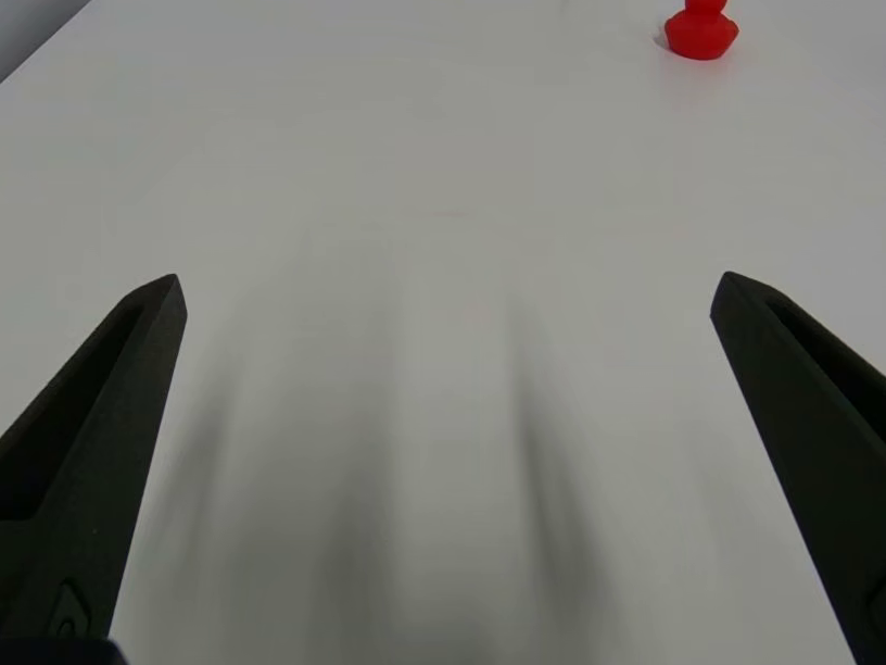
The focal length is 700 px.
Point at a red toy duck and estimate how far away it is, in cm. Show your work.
Pixel: (701, 32)
Edges: (685, 8), (734, 39)
Apparent span = sqrt((734 - 685)^2 + (39 - 8)^2) = 58 px
Actual span ≈ 3.8 cm
Depth = focal length * actual span / apparent span = 700 * 3.8 / 58 = 45.9 cm
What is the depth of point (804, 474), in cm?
9.6
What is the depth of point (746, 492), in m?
0.213
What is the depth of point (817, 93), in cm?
43.1
